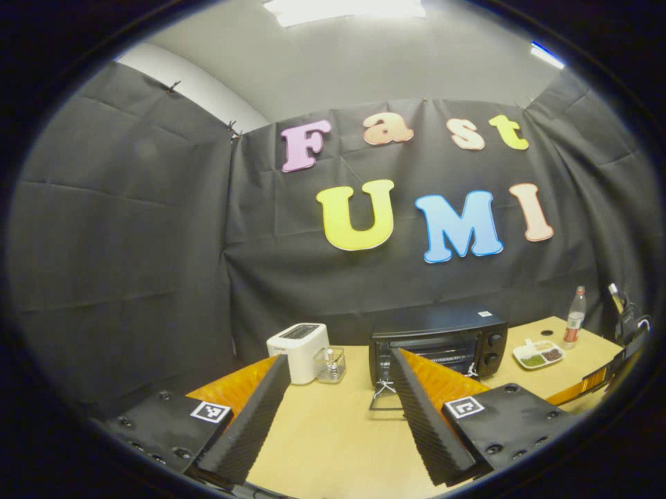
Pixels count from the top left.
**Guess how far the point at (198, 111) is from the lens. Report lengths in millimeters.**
It's roughly 1013 millimeters from the lens.

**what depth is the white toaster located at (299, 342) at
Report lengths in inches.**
The camera is 23.2 inches from the white toaster located at (299, 342).

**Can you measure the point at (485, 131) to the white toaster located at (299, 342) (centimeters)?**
My estimate is 149.9 centimeters.

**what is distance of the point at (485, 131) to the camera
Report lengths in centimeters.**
I'd say 88.3 centimeters.

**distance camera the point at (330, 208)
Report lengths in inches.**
Around 39.9 inches.

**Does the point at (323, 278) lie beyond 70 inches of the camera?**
no

